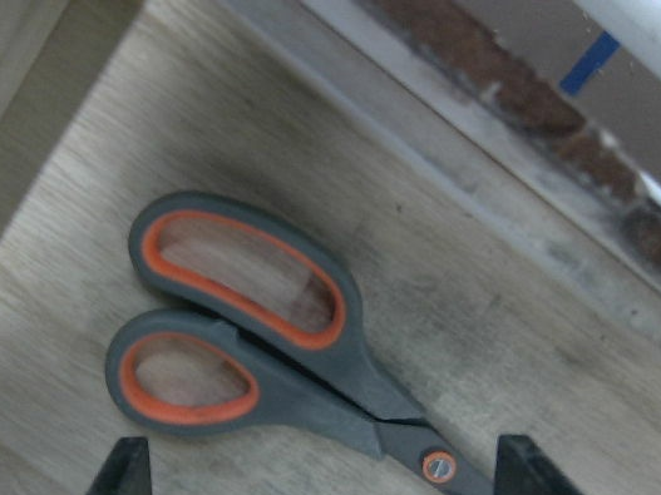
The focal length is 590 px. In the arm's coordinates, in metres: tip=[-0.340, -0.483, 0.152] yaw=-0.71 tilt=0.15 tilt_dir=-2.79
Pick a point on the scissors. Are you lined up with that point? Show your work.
Scissors: pixel (296, 377)
Where the gripper would land: (324, 400)
Offset right in the image ≈ -0.009 m
Offset up in the image ≈ 0.007 m
Image right, in the arm's axes = (cos(yaw), sin(yaw)) = (cos(-0.71), sin(-0.71)) = (0.758, -0.652)
Image up, in the arm's axes = (-sin(yaw), cos(yaw)) = (0.652, 0.758)
Move = offset right · image right + offset up · image up = -0.009 · (0.758, -0.652) + 0.007 · (0.652, 0.758) = (-0.002, 0.011) m
Goal = tip + move = (-0.340, -0.483) + (-0.002, 0.011) = (-0.342, -0.472) m
Length of the move = √((-0.002)² + 0.011²) = 0.011 m
Lined up (within 0.02 m)? 0.011 < 0.02, so yes
